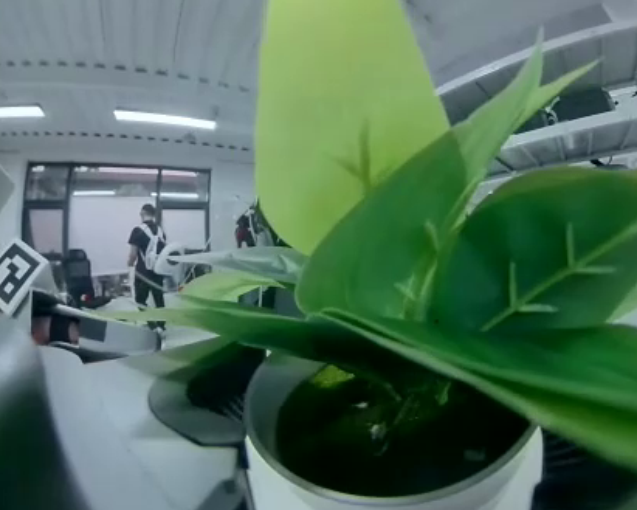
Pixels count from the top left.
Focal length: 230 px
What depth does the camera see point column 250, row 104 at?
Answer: 2.84m
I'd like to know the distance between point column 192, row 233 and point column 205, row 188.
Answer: 0.82m
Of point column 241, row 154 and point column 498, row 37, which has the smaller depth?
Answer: point column 498, row 37
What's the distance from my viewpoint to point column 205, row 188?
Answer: 4.25m
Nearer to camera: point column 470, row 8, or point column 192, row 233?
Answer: point column 470, row 8
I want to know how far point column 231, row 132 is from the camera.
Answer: 3.60m
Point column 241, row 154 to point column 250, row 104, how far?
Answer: 1.57m
